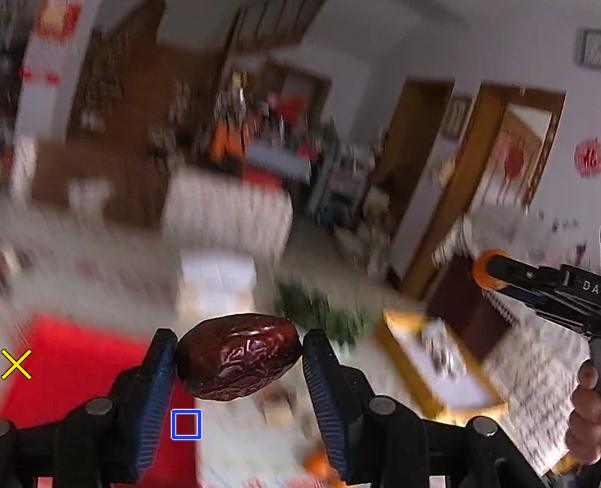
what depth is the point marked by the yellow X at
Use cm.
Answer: 31 cm
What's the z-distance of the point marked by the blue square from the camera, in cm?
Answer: 38 cm
